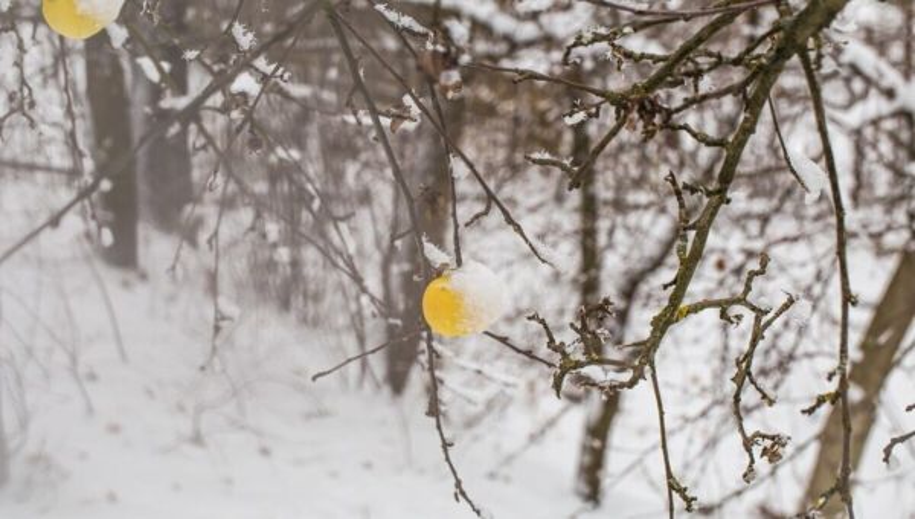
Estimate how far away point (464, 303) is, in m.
1.302
